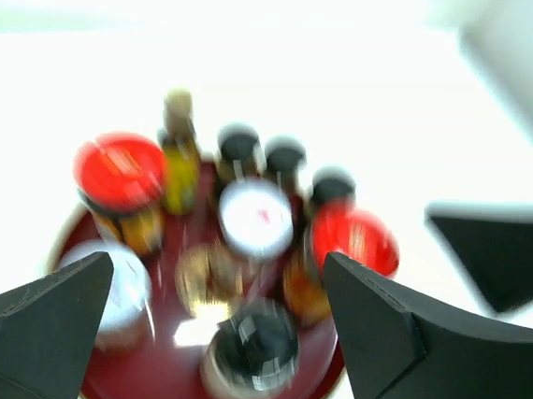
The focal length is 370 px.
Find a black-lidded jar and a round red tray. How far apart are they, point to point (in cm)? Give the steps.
Black-lidded jar: at (237, 139), depth ≈ 33.7 cm
Round red tray: at (148, 390), depth ≈ 31.7 cm
Gap in the image plane ≈ 23.7 cm
Depth gap = 33.7 − 31.7 = 2.0 cm
Straight-line distance = √(gap in the image plane² + depth gap²) = √(23.7² + 2.0²) = 23.8 cm
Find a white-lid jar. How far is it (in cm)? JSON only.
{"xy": [125, 320], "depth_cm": 25.1}
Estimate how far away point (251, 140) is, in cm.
34.0
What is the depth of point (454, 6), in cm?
64.1
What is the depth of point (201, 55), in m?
0.56
